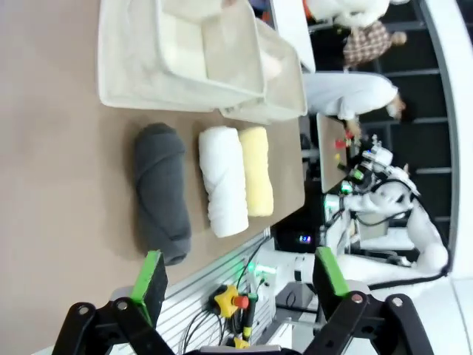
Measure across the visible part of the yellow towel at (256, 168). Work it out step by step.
Actual size ≈ 20.6 cm
Opposite edges: (252, 128), (262, 215)
Apparent size = √((262 − 252)² + (215 − 128)²) = 88 px
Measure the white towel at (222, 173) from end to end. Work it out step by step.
Actual size ≈ 20.9 cm
Opposite edges: (218, 126), (228, 235)
Apparent size = √((228 − 218)² + (235 − 126)²) = 109 px
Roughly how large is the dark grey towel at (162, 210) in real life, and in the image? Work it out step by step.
Actual size ≈ 20.8 cm
Opposite edges: (156, 123), (167, 265)
Apparent size = √((167 − 156)² + (265 − 123)²) = 142 px
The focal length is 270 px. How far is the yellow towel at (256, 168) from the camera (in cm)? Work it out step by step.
Depth = focal length × actual size ÷ apparent size = 270 × 20.6 ÷ 88 = 63.2 cm
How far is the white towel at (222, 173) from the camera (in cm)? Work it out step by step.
Depth = focal length × actual size ÷ apparent size = 270 × 20.9 ÷ 109 = 51.8 cm
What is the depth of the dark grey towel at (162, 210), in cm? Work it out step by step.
Depth = focal length × actual size ÷ apparent size = 270 × 20.8 ÷ 142 = 39.5 cm
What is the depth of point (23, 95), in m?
0.240
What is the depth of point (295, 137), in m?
1.038
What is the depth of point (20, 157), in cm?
24.2
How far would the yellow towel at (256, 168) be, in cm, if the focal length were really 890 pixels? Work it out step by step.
Depth = focal length × actual size ÷ apparent size = 890 × 20.6 ÷ 88 = 208.3 cm
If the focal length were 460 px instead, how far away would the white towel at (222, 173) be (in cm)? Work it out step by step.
Depth = focal length × actual size ÷ apparent size = 460 × 20.9 ÷ 109 = 88.2 cm
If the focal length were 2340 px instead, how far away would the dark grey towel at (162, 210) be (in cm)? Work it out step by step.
Depth = focal length × actual size ÷ apparent size = 2340 × 20.8 ÷ 142 = 342.8 cm
